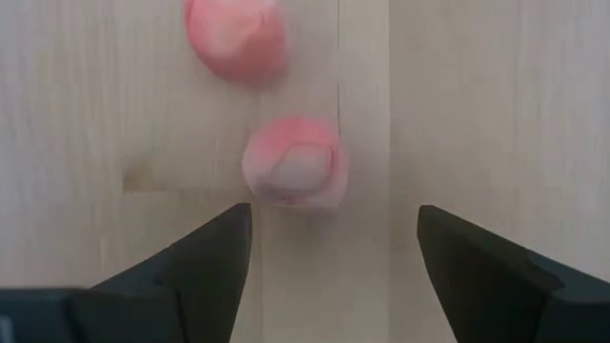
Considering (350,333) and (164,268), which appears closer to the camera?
(164,268)

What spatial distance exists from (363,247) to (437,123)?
5.2cm

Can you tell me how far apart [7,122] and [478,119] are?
162mm

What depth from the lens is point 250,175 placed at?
10.0 centimetres

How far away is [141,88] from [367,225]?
91 mm

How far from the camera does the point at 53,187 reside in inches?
4.52

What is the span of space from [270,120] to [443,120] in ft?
0.203

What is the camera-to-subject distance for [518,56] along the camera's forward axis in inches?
4.92

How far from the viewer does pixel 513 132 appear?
12.6 centimetres

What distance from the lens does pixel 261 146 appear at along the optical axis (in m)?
0.098

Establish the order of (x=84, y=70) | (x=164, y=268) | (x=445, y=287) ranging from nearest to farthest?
(x=164, y=268)
(x=445, y=287)
(x=84, y=70)

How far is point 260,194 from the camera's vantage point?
0.102 meters

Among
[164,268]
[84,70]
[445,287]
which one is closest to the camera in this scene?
[164,268]

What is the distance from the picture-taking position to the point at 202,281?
0.229 feet

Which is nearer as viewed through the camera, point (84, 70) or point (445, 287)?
point (445, 287)

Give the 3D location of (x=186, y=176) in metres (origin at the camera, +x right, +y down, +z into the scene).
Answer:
(-0.041, 0.002, 0.118)

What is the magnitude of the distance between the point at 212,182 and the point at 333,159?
4.5 centimetres

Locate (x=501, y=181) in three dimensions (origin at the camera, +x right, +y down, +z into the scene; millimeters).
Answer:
(72, 3, 126)

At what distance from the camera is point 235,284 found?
9.2 cm

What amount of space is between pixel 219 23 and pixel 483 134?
0.318ft

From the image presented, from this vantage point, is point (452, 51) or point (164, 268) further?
point (452, 51)

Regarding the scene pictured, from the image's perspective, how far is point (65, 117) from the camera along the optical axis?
11.4 centimetres

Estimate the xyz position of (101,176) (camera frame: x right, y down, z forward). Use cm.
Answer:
(-6.9, 0.2, 11.6)
